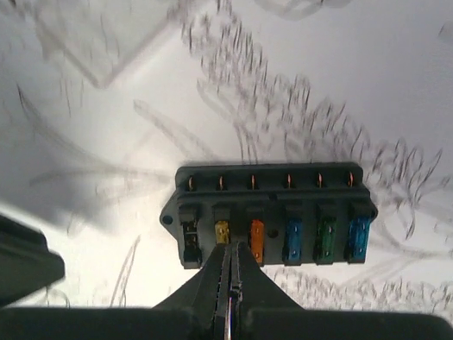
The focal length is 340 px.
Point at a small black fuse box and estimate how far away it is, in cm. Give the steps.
Position in the image: (271, 203)
Edge pixels: (159, 217), (377, 210)
Apparent span = √((377 − 159)² + (217 − 210)²) = 218 px
Actual span ≈ 10.3 cm
Distance = focal length × actual span ÷ apparent span = 340 × 10.3 ÷ 218 = 16.1 cm
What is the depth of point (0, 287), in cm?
13.9
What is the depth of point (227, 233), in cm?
15.4
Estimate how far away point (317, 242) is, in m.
0.157
